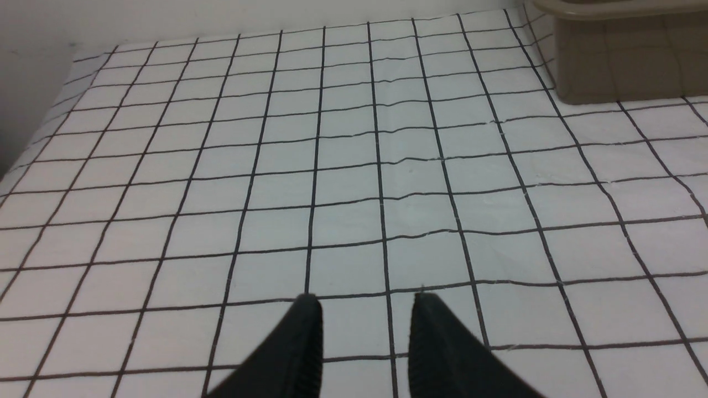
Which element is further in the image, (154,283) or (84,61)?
(84,61)

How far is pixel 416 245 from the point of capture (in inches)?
12.24

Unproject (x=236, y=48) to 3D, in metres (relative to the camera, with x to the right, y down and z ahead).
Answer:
(-0.130, -0.172, 0.545)

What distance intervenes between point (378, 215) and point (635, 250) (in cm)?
15.4

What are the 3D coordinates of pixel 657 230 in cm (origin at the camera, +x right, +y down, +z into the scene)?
(18.1, 1.5, 30.0)

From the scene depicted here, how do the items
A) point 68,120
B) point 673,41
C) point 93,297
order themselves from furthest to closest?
point 68,120 → point 673,41 → point 93,297

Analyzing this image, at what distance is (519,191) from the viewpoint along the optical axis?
337 mm

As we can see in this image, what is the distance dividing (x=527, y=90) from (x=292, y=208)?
0.226 meters

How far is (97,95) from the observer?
1.648 feet

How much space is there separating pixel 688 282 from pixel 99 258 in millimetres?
357

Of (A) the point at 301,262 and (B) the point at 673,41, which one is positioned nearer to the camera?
(A) the point at 301,262

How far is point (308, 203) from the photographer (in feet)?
1.151

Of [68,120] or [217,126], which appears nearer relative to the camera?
[217,126]

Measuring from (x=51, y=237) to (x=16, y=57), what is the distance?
384mm

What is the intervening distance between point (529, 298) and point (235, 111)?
0.303m

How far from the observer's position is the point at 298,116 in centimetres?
43.5

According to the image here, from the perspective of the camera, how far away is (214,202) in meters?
0.363

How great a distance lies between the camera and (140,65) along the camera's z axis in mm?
543

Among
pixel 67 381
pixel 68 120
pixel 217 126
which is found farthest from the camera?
pixel 68 120

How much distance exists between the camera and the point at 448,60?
475 millimetres

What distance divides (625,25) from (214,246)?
30.9cm

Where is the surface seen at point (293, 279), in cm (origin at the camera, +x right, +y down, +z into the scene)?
(-3.8, 4.5, 30.3)

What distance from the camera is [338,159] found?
38.4 cm
